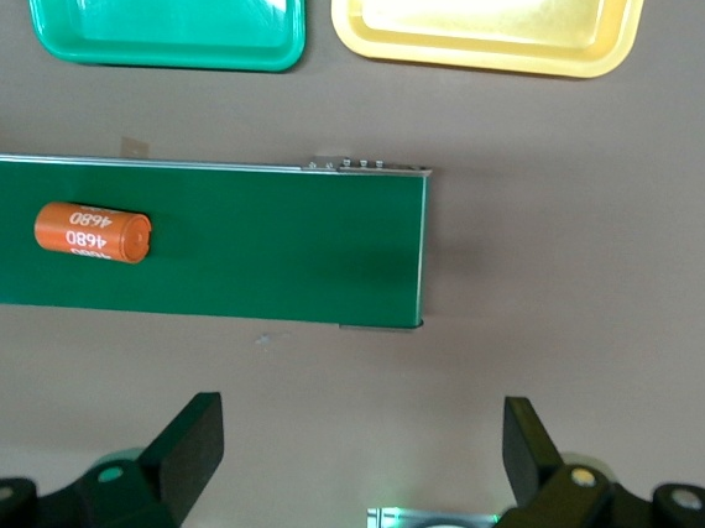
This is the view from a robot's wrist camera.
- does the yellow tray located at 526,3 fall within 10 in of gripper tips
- no
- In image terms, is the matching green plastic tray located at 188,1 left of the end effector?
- yes
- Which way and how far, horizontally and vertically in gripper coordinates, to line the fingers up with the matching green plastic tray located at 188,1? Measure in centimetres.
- Left by 18.4 cm / up by 24.3 cm.
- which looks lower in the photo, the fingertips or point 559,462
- Point 559,462.
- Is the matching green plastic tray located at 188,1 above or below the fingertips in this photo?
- Above.
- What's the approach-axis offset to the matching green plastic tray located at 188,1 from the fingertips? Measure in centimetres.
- About 31.3 cm.
